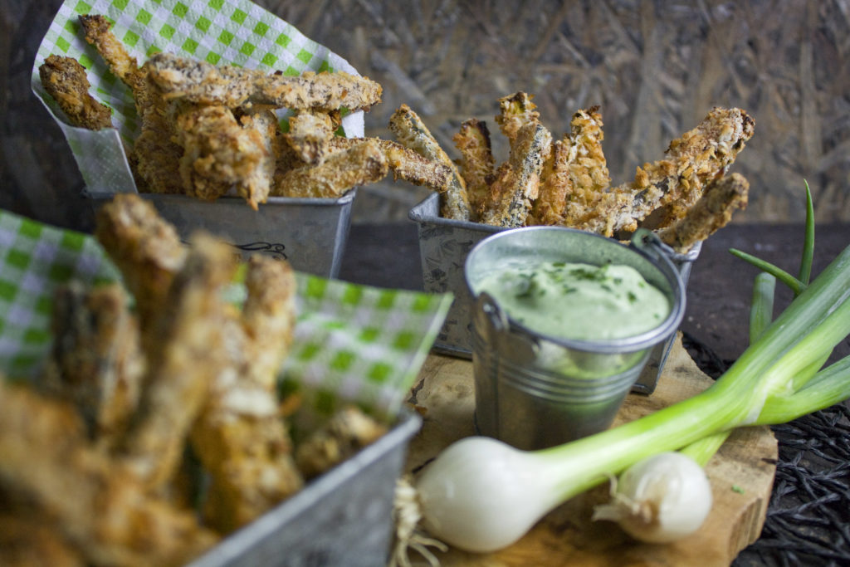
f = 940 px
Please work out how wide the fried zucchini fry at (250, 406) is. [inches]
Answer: 0.7
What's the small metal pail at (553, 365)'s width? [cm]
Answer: 6.6
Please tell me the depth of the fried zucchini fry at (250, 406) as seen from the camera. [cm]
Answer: 24.2
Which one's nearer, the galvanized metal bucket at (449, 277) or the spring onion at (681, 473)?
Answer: spring onion
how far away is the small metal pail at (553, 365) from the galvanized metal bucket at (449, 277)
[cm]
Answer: 10.7
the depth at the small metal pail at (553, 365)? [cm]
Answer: 29.8
